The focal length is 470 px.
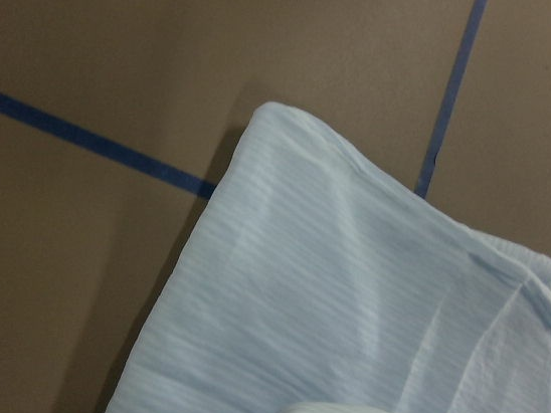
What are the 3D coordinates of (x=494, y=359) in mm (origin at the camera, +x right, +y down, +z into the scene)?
(157, 110, 343)

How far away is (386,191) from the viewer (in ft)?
1.03

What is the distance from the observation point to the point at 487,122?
345 millimetres

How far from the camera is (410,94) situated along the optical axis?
32.5cm

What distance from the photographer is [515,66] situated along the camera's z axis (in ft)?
1.17

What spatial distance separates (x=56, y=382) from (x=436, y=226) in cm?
25.6

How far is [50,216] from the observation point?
250 mm

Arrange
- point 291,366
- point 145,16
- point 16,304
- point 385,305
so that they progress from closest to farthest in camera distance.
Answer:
point 16,304 → point 145,16 → point 291,366 → point 385,305

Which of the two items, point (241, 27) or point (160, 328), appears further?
point (241, 27)

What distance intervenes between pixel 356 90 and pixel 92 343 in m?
0.22

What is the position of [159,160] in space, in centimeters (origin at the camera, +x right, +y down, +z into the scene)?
(-6.7, -2.7, 26.9)

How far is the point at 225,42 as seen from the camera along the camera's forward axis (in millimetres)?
284

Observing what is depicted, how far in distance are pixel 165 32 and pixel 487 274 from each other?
0.27 metres

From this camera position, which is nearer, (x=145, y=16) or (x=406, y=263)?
(x=145, y=16)

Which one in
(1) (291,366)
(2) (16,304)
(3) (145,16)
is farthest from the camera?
(1) (291,366)

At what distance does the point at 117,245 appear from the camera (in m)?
0.26

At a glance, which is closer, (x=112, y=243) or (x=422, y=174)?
(x=112, y=243)

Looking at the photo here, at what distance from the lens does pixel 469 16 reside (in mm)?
344

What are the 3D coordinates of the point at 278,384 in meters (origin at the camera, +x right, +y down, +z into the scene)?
(0.001, 0.109, 0.287)

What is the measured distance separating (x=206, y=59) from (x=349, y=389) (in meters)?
0.23

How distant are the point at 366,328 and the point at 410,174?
10.8 cm

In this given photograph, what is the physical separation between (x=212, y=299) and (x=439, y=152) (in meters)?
0.19

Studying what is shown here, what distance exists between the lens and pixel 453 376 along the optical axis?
13.09 inches
